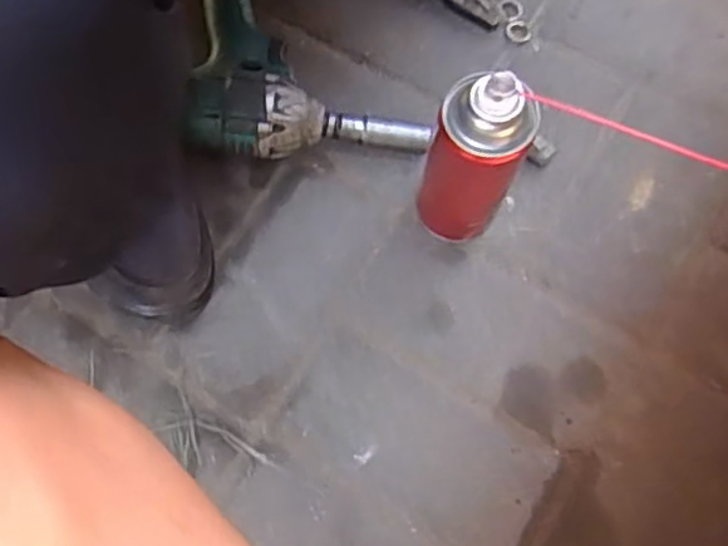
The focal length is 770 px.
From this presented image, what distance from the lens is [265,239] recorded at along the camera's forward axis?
23.06 inches

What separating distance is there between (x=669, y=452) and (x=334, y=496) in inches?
9.12

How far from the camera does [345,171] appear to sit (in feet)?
1.979

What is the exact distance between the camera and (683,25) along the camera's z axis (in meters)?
0.678

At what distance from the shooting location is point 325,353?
564mm

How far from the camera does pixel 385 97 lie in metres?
0.639

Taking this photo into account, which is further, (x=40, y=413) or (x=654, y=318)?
(x=654, y=318)

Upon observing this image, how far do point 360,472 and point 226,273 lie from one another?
6.88 inches

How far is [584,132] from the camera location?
2.020ft

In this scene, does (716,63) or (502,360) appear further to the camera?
(716,63)

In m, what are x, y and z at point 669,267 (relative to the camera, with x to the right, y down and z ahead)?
(0.221, -0.004, 0.596)

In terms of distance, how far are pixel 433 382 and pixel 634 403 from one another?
0.456 feet

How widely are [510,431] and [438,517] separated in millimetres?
78

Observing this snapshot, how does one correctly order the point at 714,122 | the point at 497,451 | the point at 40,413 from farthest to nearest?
the point at 714,122, the point at 497,451, the point at 40,413

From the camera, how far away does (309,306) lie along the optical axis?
1.883 ft

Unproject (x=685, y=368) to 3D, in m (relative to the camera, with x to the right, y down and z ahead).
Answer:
(0.223, 0.067, 0.574)

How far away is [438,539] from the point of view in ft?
1.739

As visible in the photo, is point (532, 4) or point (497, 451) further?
point (532, 4)

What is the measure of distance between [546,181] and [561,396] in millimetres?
162

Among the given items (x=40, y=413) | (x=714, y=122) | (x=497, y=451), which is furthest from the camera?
(x=714, y=122)

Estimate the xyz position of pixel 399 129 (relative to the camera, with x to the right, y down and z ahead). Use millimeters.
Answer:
(25, -107, 581)

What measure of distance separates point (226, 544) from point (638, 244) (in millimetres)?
436

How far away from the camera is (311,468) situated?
53.7cm
